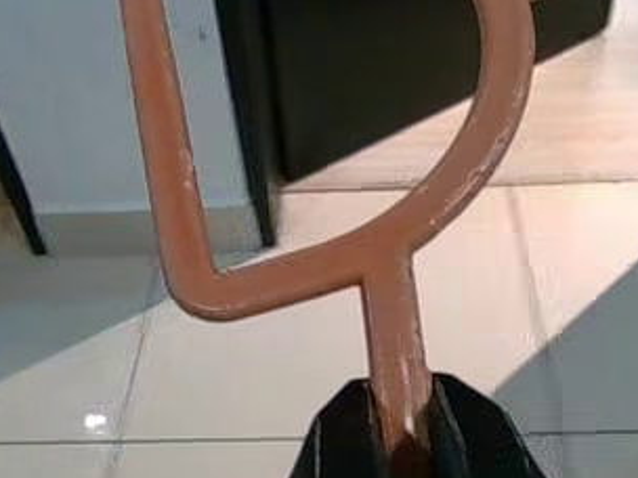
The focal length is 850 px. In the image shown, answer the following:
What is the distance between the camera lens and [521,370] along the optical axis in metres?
1.01

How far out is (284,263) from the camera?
0.11 m

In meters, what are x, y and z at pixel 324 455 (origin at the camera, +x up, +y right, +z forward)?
(-0.021, 0.001, 0.083)

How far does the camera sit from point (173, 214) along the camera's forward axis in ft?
0.38

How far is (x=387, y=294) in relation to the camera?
102 mm

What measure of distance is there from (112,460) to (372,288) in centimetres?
93.7

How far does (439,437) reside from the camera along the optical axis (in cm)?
8.6

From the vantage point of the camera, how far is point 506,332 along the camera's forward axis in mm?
1049

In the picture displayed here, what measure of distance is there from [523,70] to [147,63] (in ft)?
0.18

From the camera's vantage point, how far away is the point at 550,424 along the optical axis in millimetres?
949

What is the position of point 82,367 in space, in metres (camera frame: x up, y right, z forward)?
(-0.162, -0.298, 1.065)

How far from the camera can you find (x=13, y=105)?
1055 mm

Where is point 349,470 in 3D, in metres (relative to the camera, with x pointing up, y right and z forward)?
(-0.022, 0.003, 0.080)

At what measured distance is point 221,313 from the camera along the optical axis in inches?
4.45
